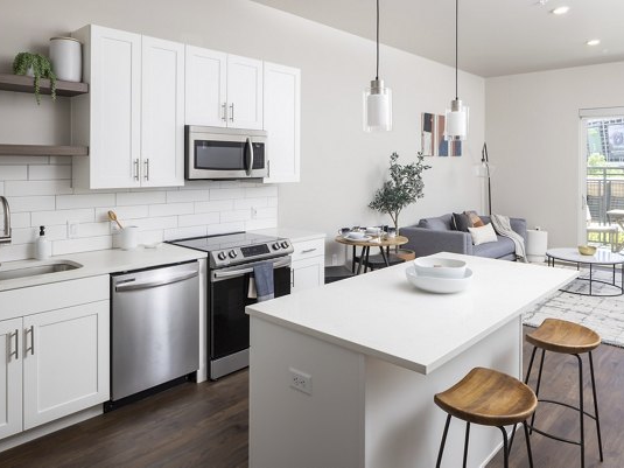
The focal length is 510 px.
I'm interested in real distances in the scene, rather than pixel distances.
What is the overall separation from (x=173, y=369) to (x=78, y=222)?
1.13 meters

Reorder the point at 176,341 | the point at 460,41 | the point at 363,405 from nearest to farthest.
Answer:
1. the point at 363,405
2. the point at 176,341
3. the point at 460,41

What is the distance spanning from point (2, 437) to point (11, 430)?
43 millimetres

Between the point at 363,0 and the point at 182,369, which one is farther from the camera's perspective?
the point at 363,0

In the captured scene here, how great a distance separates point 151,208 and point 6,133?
40.0 inches

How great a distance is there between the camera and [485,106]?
8175 millimetres

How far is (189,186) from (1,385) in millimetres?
1888

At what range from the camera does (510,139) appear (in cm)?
798

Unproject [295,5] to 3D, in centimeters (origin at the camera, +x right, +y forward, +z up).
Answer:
(-14, 445, 199)

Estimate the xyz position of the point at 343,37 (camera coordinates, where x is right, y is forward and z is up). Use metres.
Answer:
(0.33, 5.34, 2.04)

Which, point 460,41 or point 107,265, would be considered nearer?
point 107,265

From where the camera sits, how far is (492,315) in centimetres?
206

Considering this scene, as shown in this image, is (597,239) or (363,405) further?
(597,239)

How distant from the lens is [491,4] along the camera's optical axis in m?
4.46

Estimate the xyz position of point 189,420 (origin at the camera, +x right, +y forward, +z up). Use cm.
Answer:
(-70, 294, -107)

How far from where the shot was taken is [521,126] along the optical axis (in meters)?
7.82

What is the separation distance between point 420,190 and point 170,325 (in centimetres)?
371

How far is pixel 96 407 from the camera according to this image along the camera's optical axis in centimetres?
298

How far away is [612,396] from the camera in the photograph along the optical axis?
3.25 meters

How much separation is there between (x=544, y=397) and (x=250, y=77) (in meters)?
3.05

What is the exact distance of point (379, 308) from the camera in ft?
7.09

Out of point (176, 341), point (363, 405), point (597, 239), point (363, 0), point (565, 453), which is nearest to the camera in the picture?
point (363, 405)

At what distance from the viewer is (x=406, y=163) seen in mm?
6387
